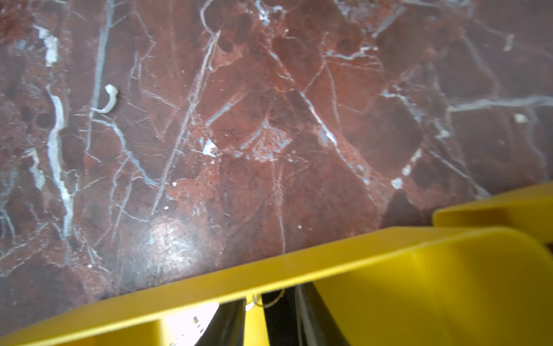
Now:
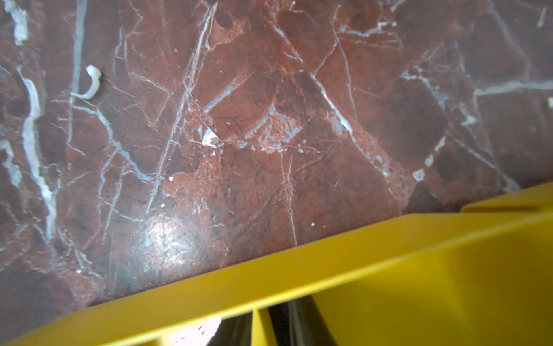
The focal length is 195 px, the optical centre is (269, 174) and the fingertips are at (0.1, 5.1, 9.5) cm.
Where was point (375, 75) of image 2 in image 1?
[357, 93]
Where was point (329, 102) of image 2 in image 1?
[317, 117]
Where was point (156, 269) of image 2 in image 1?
[158, 265]
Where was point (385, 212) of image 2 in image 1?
[366, 216]
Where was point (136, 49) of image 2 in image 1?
[149, 70]
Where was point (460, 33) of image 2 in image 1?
[435, 56]
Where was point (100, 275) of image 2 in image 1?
[108, 270]
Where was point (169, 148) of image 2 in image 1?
[174, 156]
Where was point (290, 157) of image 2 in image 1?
[280, 165]
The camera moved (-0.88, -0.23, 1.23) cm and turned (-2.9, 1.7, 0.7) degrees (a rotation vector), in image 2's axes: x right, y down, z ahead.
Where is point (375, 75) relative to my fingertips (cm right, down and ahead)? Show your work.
In image 1: (357, 93)
Lens distortion: small
With the camera's turn undone = (357, 93) rotated by (2.9, -1.7, -0.7) degrees = (351, 81)
Shift in x = 351 - 375 = -24 px
Pixels from centre = 351 - 269 = 82 px
Depth = (focal length × move right - pixels from centre × move ahead) / shift = (195 × (-0.88) - 82 × 1.23) / (-24) = (-171.6 - 100.86) / (-24) = -272.46 / (-24) = 11.4 cm
Right of the camera ≈ 6.2 cm
Down from the camera ≈ -5.4 cm
Offset = (right, down, depth) - fingertips = (6.2, -5.4, 11.4) - (0.1, 5.1, 9.5) = (6.1, -10.5, 1.9) cm
If I closed now, would that point be between the fingertips? no
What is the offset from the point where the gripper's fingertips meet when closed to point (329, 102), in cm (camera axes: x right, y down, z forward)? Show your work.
In image 1: (317, 117)
Lens distortion: small
With the camera's turn undone = (317, 117) rotated by (2.9, -1.7, -0.7) degrees = (311, 106)
Shift in x = 311 - 329 = -18 px
Pixels from centre = 311 - 269 = 42 px
Depth = (focal length × move right - pixels from centre × move ahead) / shift = (195 × (-0.88) - 42 × 1.23) / (-18) = (-171.6 - 51.66) / (-18) = -223.26 / (-18) = 12.4 cm
Right of the camera ≈ 3.8 cm
Down from the camera ≈ -4.2 cm
Offset = (right, down, depth) - fingertips = (3.8, -4.2, 12.4) - (0.1, 5.1, 9.5) = (3.7, -9.3, 2.9) cm
If I closed now, would that point be between the fingertips? no
